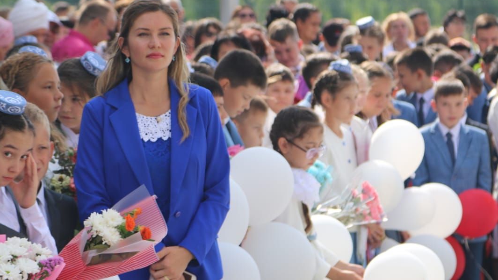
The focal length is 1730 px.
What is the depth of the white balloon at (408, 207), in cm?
1130.8
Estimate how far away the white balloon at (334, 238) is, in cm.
944.0
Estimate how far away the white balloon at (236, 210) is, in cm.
794.5
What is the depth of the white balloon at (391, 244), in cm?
1123.3
